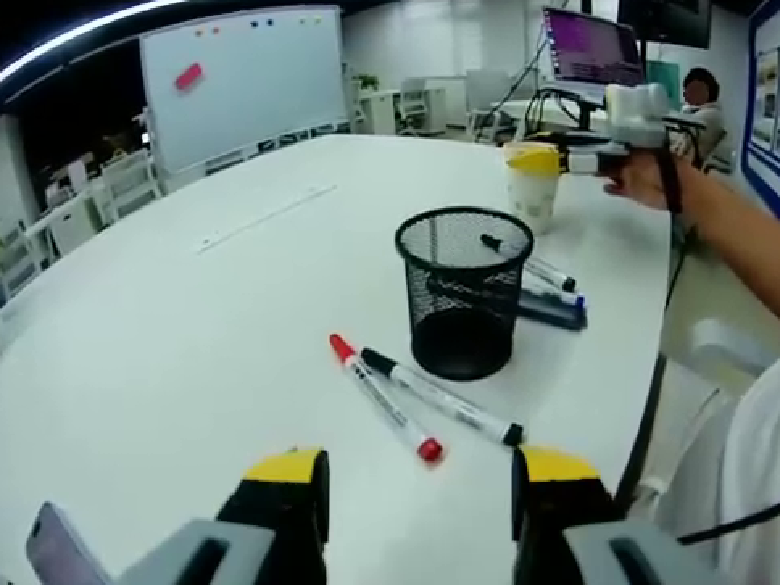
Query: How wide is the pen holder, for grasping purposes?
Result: 69mm.
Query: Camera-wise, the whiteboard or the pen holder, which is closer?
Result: The pen holder.
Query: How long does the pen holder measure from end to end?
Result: 128mm.
